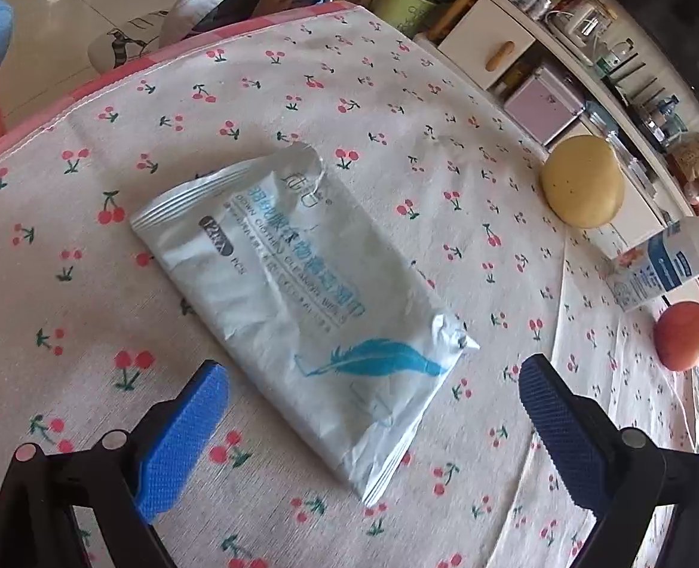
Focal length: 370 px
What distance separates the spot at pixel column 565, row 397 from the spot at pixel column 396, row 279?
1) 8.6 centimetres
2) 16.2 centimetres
1) 8.6 centimetres
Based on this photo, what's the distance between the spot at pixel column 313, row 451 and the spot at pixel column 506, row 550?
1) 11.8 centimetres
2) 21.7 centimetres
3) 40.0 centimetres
1) 11.8 centimetres
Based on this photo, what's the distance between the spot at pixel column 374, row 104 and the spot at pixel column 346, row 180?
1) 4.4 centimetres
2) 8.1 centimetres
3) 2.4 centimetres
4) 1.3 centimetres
2) 8.1 centimetres
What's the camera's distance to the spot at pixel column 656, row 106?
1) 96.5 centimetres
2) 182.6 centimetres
1) 96.5 centimetres
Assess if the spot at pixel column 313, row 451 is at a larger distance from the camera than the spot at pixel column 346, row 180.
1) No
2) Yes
1) No
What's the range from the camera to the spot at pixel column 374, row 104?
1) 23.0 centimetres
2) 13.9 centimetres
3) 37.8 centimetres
1) 23.0 centimetres
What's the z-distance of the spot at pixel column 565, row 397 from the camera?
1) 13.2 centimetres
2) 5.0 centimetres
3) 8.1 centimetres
3) 8.1 centimetres
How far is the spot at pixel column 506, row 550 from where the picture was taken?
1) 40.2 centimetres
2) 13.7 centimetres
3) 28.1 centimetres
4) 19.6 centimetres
2) 13.7 centimetres
